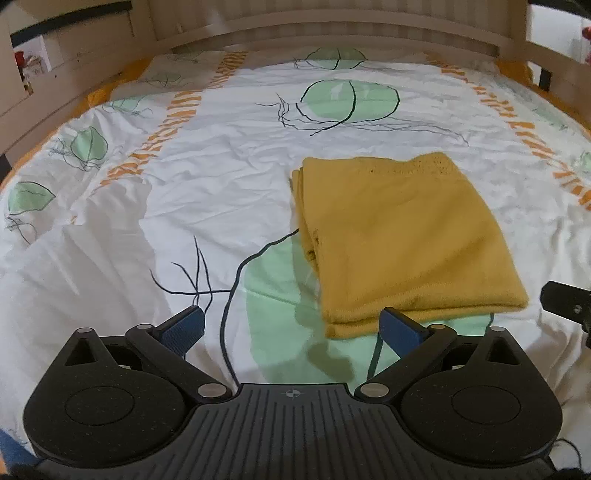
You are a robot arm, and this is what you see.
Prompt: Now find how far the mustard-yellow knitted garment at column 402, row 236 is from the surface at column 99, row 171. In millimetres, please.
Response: Approximately 603 mm.

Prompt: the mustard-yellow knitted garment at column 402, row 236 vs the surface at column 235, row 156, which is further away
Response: That's the surface at column 235, row 156.

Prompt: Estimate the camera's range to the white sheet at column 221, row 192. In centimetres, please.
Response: 36.7 cm.

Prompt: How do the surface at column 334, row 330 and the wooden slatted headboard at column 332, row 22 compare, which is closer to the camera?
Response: The surface at column 334, row 330 is in front.

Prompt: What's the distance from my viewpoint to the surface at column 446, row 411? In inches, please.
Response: Its depth is about 1.9 in.

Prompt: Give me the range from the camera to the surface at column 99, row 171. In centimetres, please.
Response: I'd estimate 48.5 cm.

